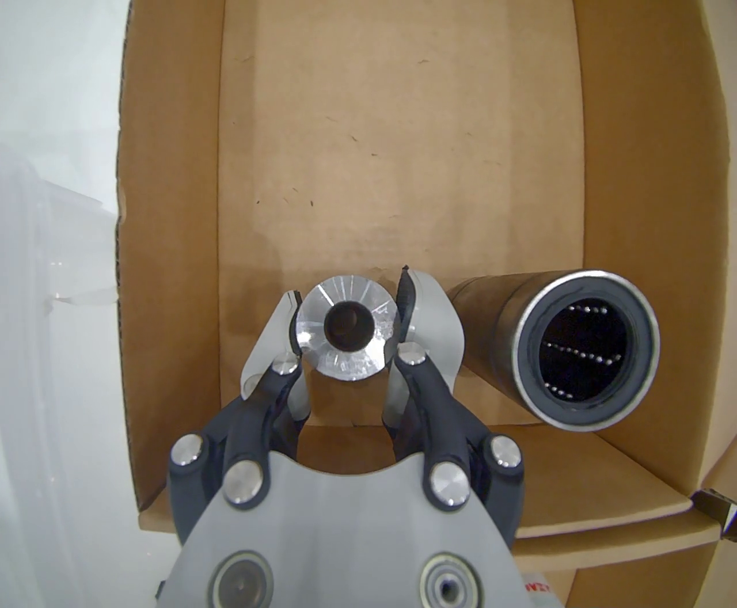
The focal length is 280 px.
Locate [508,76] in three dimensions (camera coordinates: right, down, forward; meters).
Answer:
(0.082, -0.119, 0.140)

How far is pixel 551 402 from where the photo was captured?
8.1 cm

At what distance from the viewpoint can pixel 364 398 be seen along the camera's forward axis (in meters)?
0.15

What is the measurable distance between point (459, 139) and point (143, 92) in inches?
5.50

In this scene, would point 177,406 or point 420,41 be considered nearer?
point 177,406

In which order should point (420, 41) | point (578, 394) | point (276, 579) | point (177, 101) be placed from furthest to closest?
point (420, 41) > point (177, 101) > point (578, 394) > point (276, 579)

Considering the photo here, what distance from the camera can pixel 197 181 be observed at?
0.412ft

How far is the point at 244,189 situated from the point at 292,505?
142 mm

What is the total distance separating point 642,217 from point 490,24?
0.13 meters

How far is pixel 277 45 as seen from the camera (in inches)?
5.49

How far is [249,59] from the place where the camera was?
0.14m

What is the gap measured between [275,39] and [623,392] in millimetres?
219

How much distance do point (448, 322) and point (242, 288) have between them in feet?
0.35

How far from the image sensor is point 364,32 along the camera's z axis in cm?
13.9

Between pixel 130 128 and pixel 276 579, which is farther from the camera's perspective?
pixel 130 128

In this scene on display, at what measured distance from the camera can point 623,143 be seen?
12.1 cm

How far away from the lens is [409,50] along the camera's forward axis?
0.458 ft

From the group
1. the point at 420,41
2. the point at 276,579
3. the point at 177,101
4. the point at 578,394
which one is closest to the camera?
the point at 276,579

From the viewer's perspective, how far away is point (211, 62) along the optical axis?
13.1 cm

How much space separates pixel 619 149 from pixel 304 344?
0.18 m

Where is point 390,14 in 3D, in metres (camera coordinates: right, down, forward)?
(0.017, -0.151, 0.138)

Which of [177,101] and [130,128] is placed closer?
[130,128]

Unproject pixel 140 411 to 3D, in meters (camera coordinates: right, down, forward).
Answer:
(-0.074, 0.040, 0.091)
